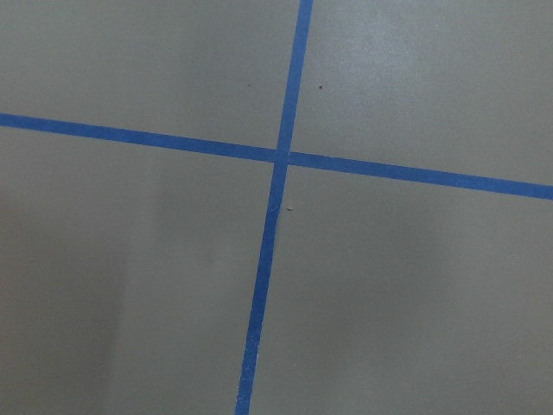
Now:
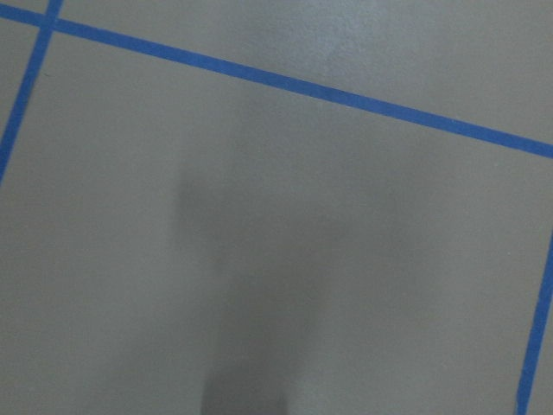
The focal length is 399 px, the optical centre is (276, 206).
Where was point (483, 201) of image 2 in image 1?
out of view
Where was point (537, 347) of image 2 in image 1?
out of view
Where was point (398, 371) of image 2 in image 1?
out of view
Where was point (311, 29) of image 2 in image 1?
out of view
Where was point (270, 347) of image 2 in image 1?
out of view
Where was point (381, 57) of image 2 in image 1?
out of view
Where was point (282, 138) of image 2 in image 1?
out of view
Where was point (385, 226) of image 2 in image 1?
out of view
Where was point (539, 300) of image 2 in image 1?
out of view
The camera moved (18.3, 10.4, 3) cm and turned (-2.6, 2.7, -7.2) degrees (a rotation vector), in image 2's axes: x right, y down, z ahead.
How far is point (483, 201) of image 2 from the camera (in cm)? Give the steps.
Same point in image 1: out of view, so can't triangulate
Estimated depth ≈ 26.2 cm
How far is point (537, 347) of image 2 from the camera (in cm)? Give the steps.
Same point in image 1: out of view, so can't triangulate
Estimated depth ≈ 25.8 cm
